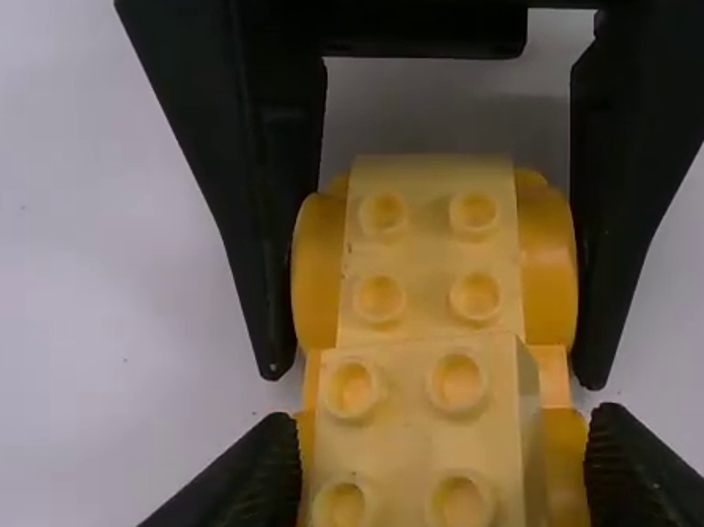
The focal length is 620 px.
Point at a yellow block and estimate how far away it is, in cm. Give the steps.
Position in the image: (426, 474)
Opposite edges: (312, 463), (544, 463)
Size in pixels = 544 - 312 = 232 px
Physical size ~ 3.5 cm
Distance from the camera = focal length * physical size / size in pixels = 620 * 3.5 / 232 = 9.4 cm
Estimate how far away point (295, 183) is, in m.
0.124
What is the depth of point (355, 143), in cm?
17.0
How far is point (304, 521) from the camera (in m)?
0.089
